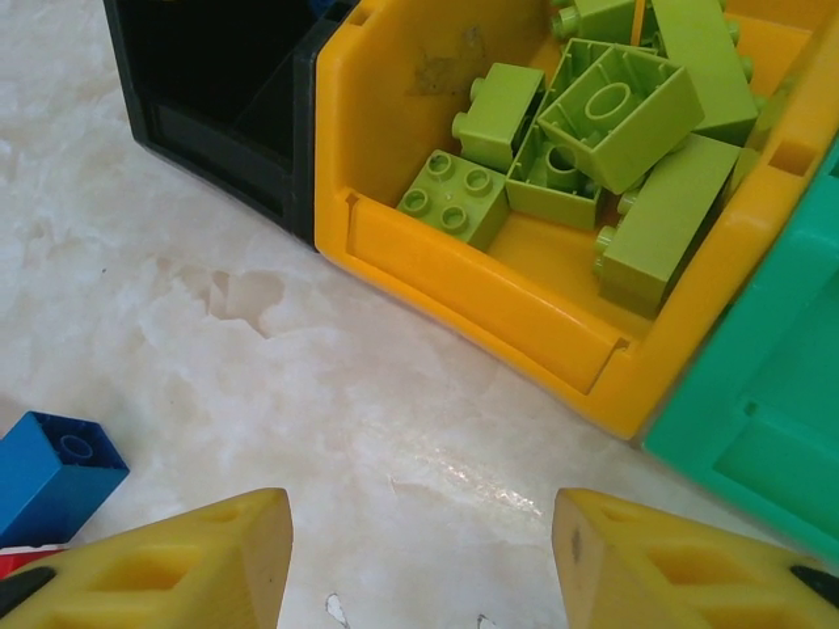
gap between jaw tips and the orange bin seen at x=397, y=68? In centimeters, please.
approx 13.3 centimeters

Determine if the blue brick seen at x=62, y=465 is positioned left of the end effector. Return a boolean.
True

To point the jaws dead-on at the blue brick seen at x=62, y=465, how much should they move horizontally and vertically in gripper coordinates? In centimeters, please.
12.9 centimeters to the left and 5.5 centimeters down.

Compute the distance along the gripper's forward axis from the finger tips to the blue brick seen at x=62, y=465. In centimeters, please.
7.4 centimeters.

